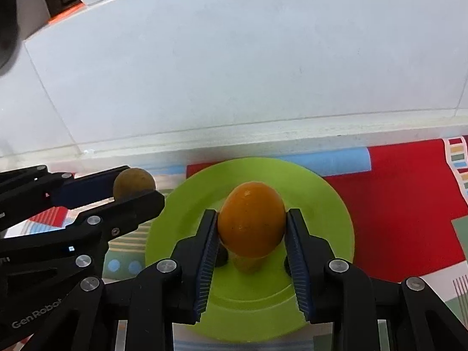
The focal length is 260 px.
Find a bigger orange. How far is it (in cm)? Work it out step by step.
Pixel: (251, 219)
Opposite edges: (217, 219), (285, 219)
Size in the image = 285 - 217 = 68 px
Actual size ≈ 3.0 cm
Distance = focal length · actual size / size in the image = 260 · 3.0 / 68 = 11.5 cm
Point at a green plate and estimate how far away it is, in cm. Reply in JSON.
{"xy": [248, 307], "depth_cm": 20.9}
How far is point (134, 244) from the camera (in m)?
0.279
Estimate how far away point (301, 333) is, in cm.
19.1
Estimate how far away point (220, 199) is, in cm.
30.9
